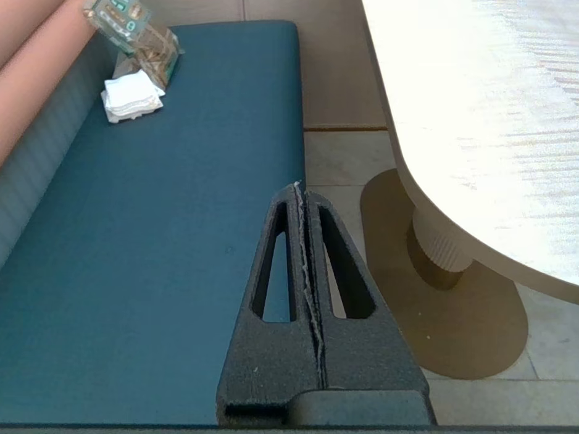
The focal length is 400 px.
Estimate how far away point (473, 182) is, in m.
0.350
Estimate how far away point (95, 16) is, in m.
0.942
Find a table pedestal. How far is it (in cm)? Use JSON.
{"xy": [453, 302], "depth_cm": 109.7}
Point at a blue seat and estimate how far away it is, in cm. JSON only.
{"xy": [94, 345], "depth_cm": 61.2}
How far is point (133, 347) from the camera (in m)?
0.606
